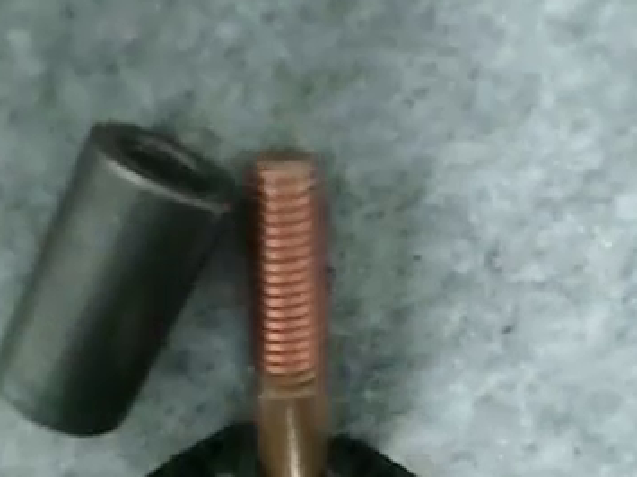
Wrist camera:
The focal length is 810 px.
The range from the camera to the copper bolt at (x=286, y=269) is 11.3 centimetres.
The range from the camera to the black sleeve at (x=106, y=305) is 11.1 centimetres.
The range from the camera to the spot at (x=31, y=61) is 10.7 centimetres.
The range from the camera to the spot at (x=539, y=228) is 11.6 centimetres.
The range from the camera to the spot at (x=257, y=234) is 11.4 centimetres.
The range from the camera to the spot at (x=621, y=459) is 13.0 centimetres.
